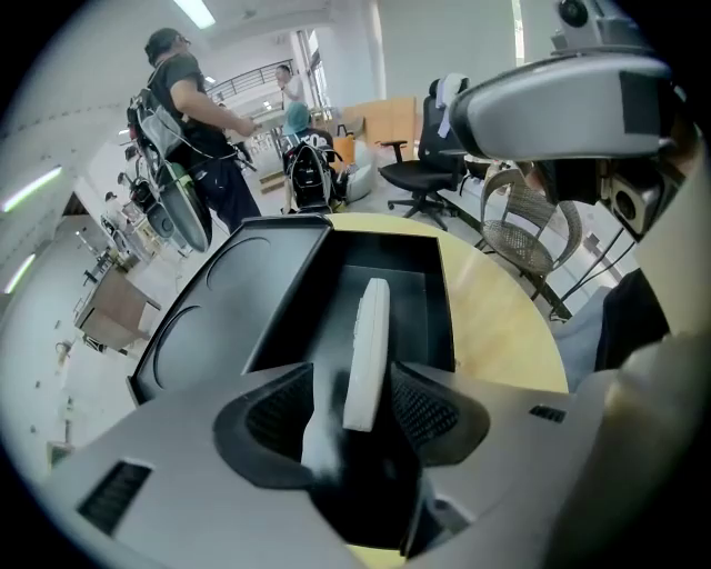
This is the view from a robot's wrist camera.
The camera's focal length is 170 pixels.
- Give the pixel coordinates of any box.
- (428, 305)
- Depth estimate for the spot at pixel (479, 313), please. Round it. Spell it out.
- seventeen centimetres
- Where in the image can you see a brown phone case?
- can't see any brown phone case
